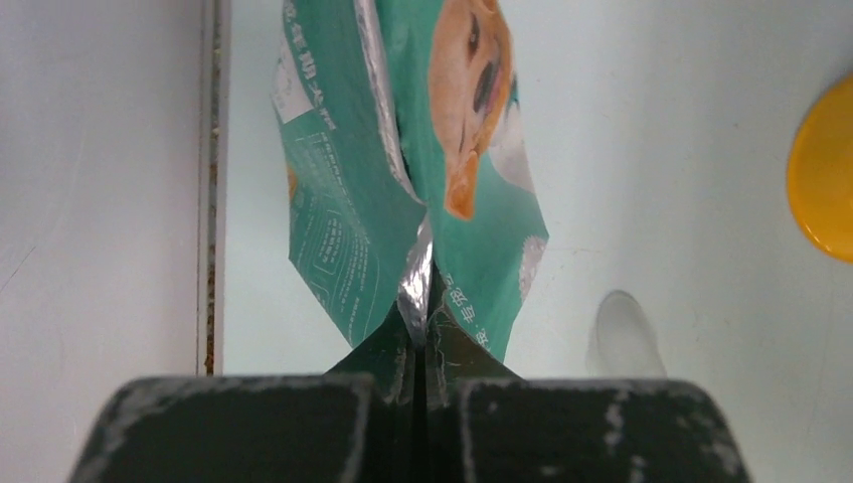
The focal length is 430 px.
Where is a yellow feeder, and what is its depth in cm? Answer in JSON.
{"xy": [822, 151], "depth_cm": 44.1}
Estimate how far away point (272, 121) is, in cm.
43.4
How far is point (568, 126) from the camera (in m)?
0.445
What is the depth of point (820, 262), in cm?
47.7
